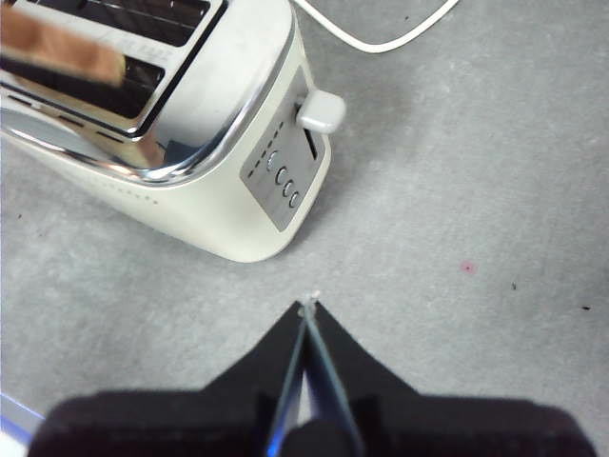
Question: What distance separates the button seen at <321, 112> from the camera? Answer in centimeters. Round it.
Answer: The button seen at <321, 112> sits about 28 centimeters away.

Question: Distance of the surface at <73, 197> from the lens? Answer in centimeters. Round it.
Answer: I'd estimate 46 centimeters.

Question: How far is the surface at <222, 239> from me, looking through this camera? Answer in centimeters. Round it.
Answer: Roughly 32 centimeters.

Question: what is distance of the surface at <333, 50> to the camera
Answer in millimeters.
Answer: 465 millimeters, roughly.

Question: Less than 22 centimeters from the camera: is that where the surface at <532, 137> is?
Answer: nope

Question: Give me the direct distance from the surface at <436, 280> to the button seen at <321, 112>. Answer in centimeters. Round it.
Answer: About 18 centimeters.

